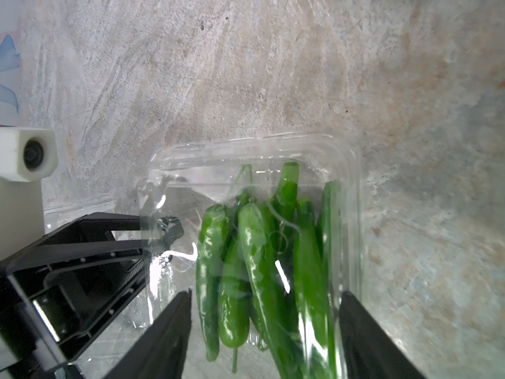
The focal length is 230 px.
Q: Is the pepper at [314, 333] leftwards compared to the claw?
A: Nope.
